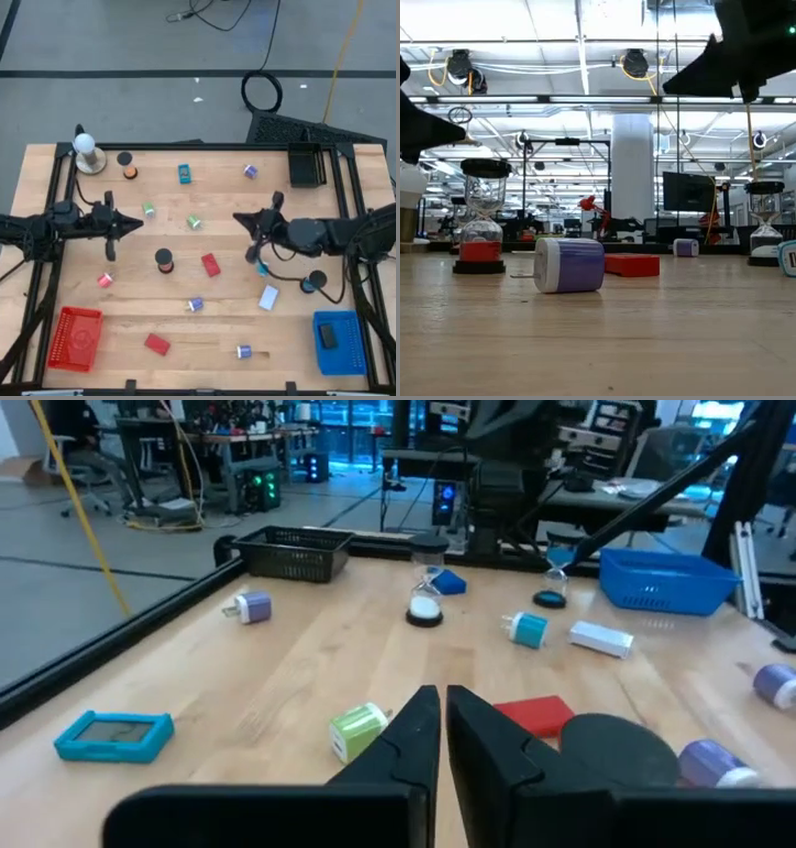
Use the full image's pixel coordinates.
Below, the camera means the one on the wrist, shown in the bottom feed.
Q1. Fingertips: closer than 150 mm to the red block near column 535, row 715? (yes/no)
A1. no

